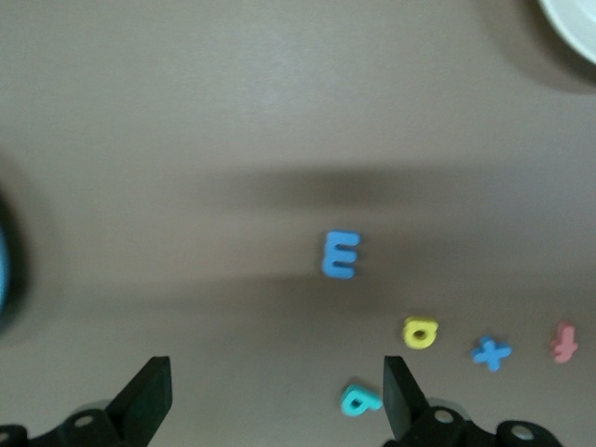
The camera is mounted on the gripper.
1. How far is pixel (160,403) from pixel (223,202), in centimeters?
Roughly 15.8 centimeters
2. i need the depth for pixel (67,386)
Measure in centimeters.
Roughly 32.1 centimeters
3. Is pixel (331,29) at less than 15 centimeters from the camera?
No
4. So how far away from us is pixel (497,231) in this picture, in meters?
Roughly 0.272 meters
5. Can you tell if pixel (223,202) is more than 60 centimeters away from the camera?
No
